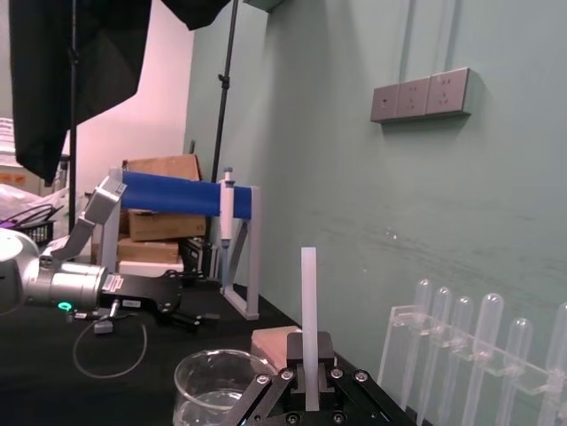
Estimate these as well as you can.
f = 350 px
What's the spatial distance between the spot at pixel (x=221, y=67) and the spot at pixel (x=85, y=166) in millimeters?
Answer:
1139
Which has more distance from the camera: the spot at pixel (x=221, y=67) or the spot at pixel (x=183, y=191)?
Answer:
spot at pixel (x=221, y=67)
the spot at pixel (x=85, y=166) vs the spot at pixel (x=469, y=74), which is further away
Answer:
spot at pixel (x=85, y=166)
How far is the spot at pixel (x=31, y=29) to the spot at pixel (x=87, y=136) in millimeters?
Answer:
1422
Which one is deeper in the image, the spot at pixel (x=424, y=239) or the spot at pixel (x=31, y=29)?
Answer:
spot at pixel (x=31, y=29)
dist the spot at pixel (x=183, y=191) to the spot at pixel (x=424, y=239) in millimeters?
Answer:
538
